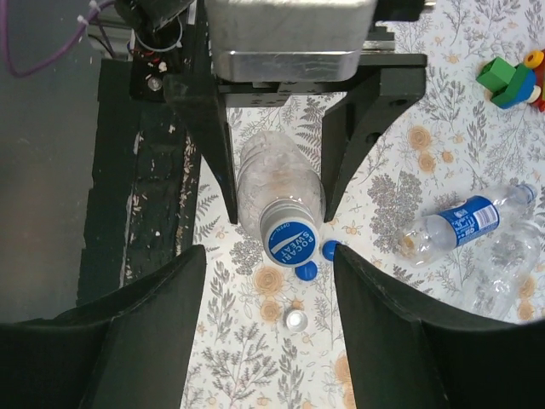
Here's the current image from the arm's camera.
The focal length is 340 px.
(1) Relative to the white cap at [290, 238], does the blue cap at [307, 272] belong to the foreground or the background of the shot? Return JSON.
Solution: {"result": "the background"}
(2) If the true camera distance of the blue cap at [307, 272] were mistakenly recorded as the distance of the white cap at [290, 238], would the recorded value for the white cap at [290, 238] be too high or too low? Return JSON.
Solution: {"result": "too high"}
